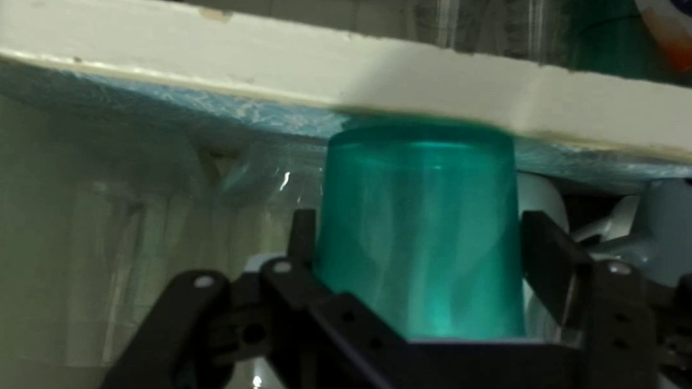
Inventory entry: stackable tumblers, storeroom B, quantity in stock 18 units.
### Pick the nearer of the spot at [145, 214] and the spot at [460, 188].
the spot at [460, 188]

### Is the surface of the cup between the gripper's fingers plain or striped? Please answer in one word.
Plain

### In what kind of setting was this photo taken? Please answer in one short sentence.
It was taken at a set of shelves holding cups and glasses.

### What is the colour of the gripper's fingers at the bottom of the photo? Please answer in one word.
Black

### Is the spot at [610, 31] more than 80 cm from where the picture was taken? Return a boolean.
false

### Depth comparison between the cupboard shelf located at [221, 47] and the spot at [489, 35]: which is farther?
the spot at [489, 35]

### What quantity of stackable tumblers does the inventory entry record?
18 units

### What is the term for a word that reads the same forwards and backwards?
A palindrome

